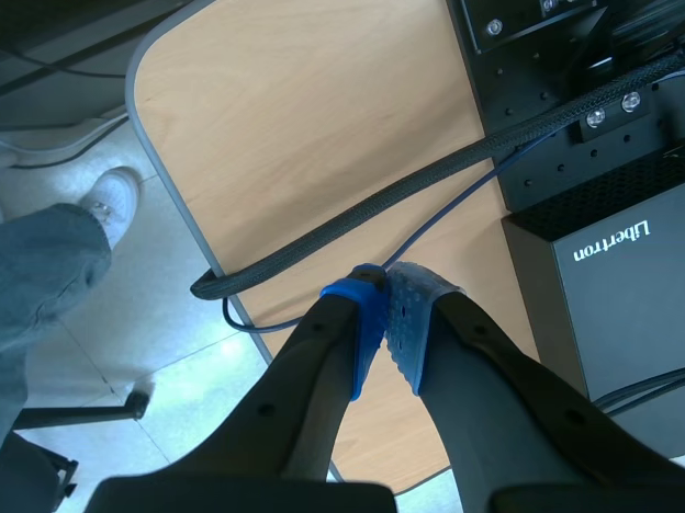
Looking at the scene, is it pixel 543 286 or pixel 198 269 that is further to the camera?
pixel 198 269

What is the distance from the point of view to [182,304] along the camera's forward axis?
3.691 ft

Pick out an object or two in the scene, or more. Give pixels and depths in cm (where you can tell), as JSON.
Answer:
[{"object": "wooden desk", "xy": [311, 127], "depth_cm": 33.0}, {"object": "cable", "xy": [348, 218]}]

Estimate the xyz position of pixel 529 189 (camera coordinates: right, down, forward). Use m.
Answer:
(0.160, -0.058, 0.368)

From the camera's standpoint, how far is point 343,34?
1.030 feet

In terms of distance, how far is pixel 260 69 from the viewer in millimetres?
313

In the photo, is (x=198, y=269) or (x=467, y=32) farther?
(x=198, y=269)

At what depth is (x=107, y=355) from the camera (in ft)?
3.74

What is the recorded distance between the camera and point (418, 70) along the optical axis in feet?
1.08

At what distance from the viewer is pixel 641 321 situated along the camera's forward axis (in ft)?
1.10

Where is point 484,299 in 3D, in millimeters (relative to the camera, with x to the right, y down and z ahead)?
(134, 41, 404)

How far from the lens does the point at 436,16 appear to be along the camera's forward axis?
0.32 metres

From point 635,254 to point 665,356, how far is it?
0.10 metres

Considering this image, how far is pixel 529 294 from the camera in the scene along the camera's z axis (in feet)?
1.27

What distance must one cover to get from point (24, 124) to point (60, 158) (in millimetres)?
277

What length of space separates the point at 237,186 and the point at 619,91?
27.5cm

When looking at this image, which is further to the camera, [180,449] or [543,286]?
[180,449]

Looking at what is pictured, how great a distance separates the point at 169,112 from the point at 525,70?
10.64 inches
